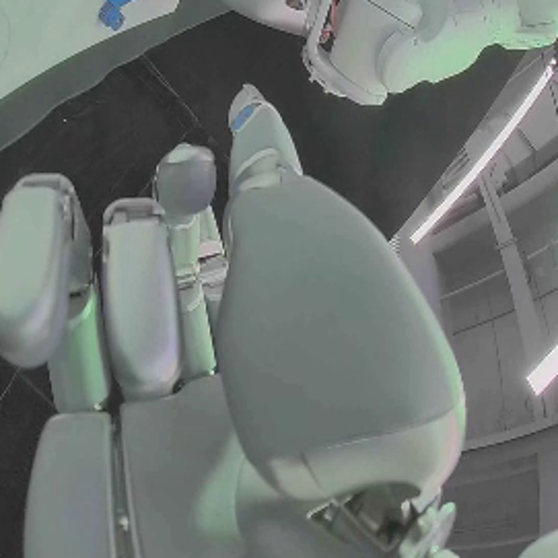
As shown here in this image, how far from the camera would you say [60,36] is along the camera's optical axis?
0.156 m

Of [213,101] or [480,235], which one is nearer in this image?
[213,101]

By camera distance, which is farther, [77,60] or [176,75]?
[176,75]

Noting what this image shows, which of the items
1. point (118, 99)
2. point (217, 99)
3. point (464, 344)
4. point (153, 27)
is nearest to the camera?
point (153, 27)

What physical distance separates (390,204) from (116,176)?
44.55 inches

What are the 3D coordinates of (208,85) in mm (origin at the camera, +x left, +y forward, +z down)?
(229, 782, -498)

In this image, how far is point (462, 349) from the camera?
7.779 ft

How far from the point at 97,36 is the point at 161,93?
53.4 cm

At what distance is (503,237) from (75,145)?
2.893 meters

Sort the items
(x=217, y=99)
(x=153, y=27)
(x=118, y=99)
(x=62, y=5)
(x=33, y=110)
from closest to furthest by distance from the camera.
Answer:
(x=62, y=5) < (x=33, y=110) < (x=153, y=27) < (x=118, y=99) < (x=217, y=99)

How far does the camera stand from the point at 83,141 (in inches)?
21.31

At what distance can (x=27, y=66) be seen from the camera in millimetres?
144

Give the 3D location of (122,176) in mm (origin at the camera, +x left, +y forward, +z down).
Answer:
(430, 657, -210)

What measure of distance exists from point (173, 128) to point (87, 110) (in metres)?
0.269

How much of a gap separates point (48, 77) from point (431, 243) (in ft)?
11.082

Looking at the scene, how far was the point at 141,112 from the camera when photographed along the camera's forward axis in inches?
25.36

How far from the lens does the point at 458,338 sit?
8.062ft

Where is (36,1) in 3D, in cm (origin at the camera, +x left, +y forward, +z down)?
(17.9, 10.5, -15.0)

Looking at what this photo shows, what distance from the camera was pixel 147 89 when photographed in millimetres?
636

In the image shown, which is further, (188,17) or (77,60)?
(188,17)

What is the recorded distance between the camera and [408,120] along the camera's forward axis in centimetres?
96.8

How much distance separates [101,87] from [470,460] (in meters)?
2.243

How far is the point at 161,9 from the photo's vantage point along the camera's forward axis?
28.4 cm
